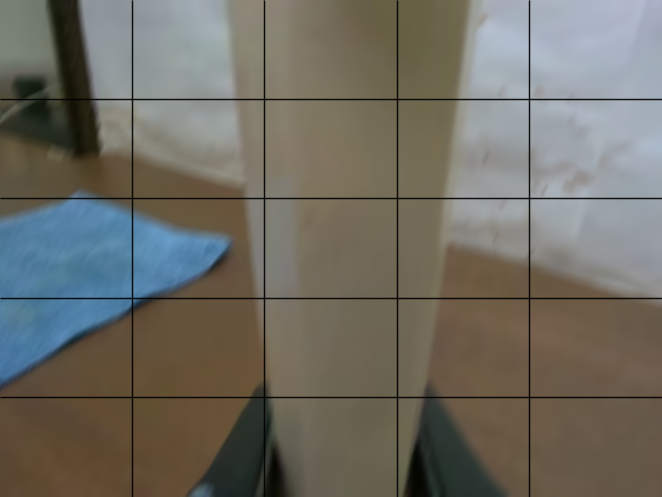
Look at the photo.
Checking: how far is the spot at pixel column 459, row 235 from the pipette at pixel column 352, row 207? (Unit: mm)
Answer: Roughly 513 millimeters
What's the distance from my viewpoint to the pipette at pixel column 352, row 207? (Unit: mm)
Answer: Roughly 52 millimeters
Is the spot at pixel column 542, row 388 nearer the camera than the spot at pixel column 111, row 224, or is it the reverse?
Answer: The spot at pixel column 542, row 388
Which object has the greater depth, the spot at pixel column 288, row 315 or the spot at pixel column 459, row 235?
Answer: The spot at pixel column 459, row 235
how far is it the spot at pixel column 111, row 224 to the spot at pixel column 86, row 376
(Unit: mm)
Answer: Roughly 280 millimeters
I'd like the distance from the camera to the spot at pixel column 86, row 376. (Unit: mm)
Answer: Roughly 334 millimeters
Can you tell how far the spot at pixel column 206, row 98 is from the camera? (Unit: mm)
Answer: Roughly 698 millimeters
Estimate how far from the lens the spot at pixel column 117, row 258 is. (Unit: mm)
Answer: Roughly 488 millimeters
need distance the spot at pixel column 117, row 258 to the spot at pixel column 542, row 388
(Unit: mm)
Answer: Roughly 428 millimeters
